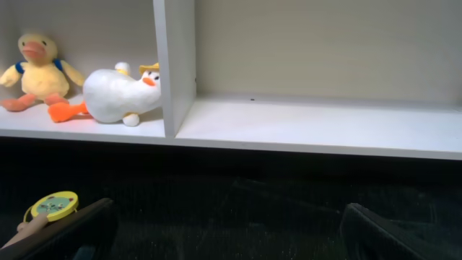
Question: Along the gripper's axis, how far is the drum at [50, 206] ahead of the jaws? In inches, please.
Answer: 5.5 inches

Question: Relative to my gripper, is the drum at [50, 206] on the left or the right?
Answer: Left

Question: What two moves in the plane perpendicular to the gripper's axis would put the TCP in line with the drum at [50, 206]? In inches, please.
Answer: Left 9.0 inches and down 5.9 inches

